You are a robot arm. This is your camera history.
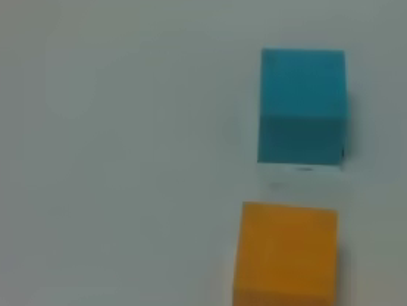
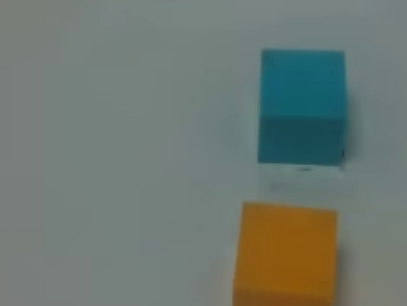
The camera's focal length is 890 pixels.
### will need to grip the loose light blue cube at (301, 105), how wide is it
About 40 mm, judging by the image.

